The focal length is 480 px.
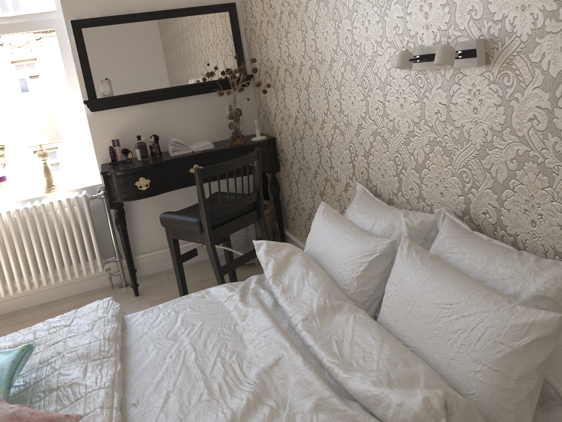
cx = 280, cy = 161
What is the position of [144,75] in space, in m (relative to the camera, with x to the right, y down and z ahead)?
(-0.90, -0.57, 3.18)

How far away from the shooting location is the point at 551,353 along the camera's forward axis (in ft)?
3.17

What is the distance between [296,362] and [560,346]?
612 millimetres

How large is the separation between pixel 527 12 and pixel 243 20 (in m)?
2.42

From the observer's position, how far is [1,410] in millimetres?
1048

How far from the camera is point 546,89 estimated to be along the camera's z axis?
1.14 m

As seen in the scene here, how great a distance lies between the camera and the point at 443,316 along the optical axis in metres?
1.15

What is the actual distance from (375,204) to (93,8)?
88.2 inches

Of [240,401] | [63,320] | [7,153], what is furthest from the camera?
[7,153]

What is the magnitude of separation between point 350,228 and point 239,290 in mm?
453

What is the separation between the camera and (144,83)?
3.18m

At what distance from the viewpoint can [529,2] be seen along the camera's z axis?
1.13 metres

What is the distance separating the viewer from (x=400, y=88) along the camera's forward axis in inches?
67.0

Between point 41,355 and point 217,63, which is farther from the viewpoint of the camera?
point 217,63

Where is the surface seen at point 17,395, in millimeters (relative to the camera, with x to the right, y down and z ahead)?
(-734, 649, 1349)

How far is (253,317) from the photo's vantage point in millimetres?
1542

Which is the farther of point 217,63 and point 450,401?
point 217,63

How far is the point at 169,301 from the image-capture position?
1805mm

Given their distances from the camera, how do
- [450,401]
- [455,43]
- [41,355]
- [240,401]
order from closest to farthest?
[450,401], [240,401], [455,43], [41,355]

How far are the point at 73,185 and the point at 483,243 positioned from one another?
275 centimetres

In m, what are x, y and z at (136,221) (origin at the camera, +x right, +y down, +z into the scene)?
(-0.98, 0.40, 3.30)

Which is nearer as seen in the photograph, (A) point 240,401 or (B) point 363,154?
(A) point 240,401

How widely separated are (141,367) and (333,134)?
52.4 inches
